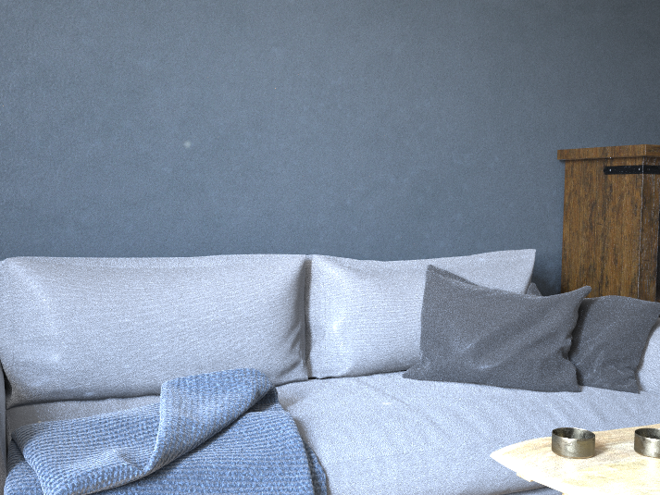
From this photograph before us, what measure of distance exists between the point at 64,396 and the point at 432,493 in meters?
0.97

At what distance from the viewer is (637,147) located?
2847mm

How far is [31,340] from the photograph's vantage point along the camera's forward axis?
2.11 m

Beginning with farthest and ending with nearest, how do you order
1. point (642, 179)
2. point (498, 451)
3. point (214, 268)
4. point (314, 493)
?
point (642, 179) → point (214, 268) → point (314, 493) → point (498, 451)

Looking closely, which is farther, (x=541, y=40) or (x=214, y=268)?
(x=541, y=40)

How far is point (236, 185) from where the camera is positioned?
8.80ft

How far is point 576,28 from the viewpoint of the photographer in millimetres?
3246

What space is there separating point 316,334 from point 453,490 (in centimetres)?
76

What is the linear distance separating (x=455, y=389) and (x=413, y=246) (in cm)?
76

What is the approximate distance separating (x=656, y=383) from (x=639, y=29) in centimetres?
165

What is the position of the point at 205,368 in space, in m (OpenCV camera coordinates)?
(-0.34, 0.33, 2.26)

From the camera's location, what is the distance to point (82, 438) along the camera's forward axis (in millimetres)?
1756

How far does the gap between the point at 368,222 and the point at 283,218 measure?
1.07 ft

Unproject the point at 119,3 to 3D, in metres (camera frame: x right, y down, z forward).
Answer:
(-0.63, -0.74, 2.49)

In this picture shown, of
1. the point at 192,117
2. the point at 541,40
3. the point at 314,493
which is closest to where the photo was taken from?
the point at 314,493

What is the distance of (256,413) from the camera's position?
6.40ft

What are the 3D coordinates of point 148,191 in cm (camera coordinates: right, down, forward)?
(-56, -17, 256)

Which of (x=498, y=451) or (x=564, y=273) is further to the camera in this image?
(x=564, y=273)

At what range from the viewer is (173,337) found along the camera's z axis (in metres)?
2.21

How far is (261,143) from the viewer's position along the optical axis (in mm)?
2711

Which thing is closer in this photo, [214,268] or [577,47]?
[214,268]

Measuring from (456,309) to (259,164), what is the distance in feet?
2.66

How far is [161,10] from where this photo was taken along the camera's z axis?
8.34 ft
